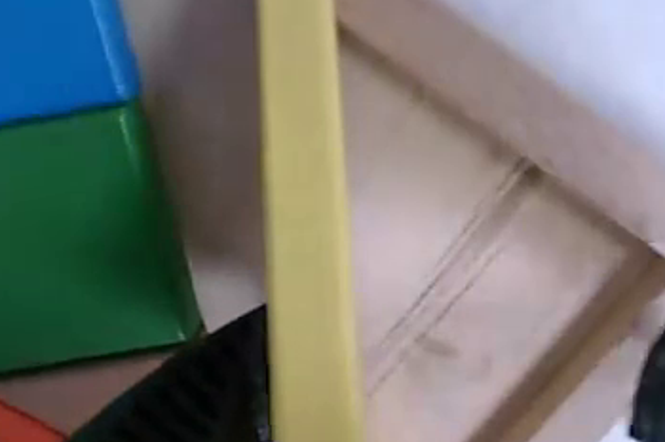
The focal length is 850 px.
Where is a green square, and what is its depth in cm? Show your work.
Position in the image: (42, 234)
Endpoints: (17, 126), (62, 361)
Apparent size = sqrt((62 - 17)^2 + (361 - 126)^2) = 239 px
Real size ≈ 3.5 cm
Depth = focal length * real size / apparent size = 850 * 3.5 / 239 = 12.4 cm
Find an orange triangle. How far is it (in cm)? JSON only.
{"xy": [21, 441], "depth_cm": 13.4}
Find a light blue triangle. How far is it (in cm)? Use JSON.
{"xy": [29, 42], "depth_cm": 11.4}
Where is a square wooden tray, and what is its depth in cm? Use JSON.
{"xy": [527, 247], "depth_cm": 12.7}
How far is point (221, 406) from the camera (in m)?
0.105
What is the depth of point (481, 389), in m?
0.136
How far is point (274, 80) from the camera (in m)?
0.098
